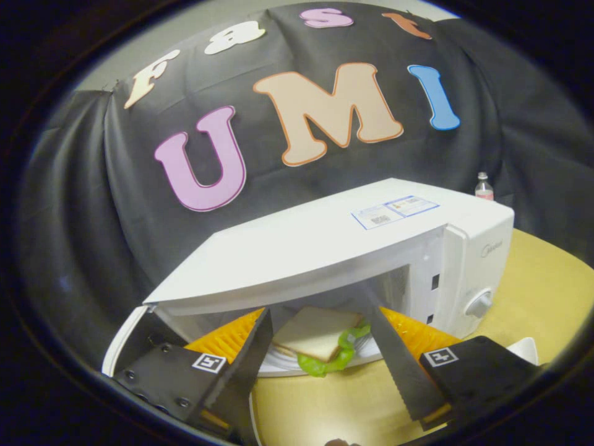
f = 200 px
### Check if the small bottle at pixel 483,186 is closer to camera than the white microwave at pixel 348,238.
No

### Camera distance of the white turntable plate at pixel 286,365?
Roughly 227mm.

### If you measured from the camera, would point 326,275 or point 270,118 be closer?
Point 326,275 is nearer the lens.

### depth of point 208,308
That's 157mm.

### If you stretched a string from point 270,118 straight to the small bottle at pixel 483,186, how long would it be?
Estimated: 638mm.

